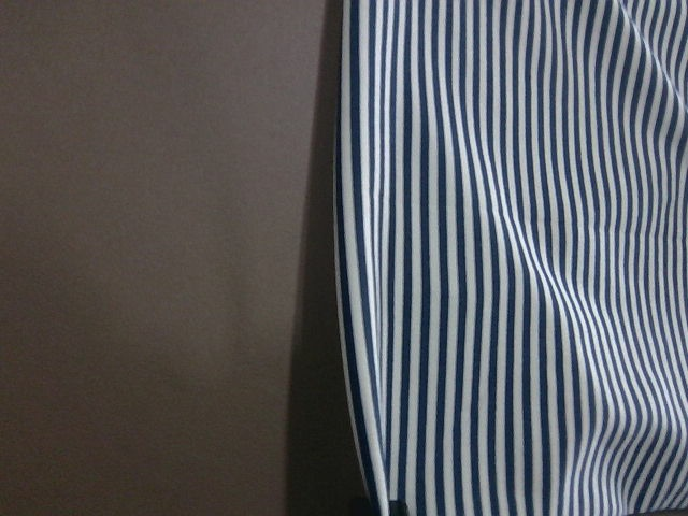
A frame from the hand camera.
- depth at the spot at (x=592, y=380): 19.2 cm
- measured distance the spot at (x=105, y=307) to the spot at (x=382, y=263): 8.7 cm
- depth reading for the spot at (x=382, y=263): 17.3 cm
